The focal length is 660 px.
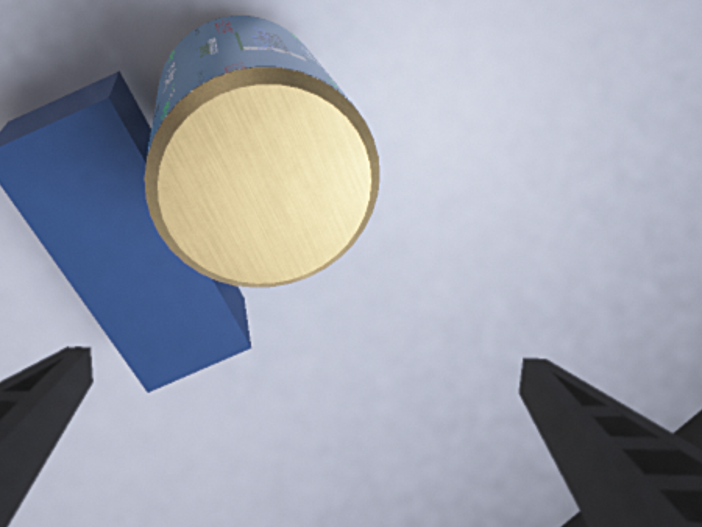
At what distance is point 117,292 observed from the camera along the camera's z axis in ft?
0.912

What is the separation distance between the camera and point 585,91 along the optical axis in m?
0.331

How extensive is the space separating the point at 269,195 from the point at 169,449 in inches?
9.38

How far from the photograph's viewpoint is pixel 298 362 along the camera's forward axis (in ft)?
1.225

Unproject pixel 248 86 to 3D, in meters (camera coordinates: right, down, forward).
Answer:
(-0.029, -0.050, 0.185)

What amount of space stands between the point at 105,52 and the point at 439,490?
0.342 m

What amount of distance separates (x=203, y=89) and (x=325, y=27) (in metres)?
0.121

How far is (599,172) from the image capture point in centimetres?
35.6

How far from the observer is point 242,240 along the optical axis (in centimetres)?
20.7

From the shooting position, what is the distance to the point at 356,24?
290 millimetres

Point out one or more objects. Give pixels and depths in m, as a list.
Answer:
- can [256,156]: 0.195 m
- block [113,233]: 0.265 m

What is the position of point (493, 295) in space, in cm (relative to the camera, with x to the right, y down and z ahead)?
(8.1, 1.8, 38.0)

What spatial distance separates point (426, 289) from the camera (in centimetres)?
36.8

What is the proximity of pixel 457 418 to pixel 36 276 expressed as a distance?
0.859ft

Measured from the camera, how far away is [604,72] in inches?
12.93
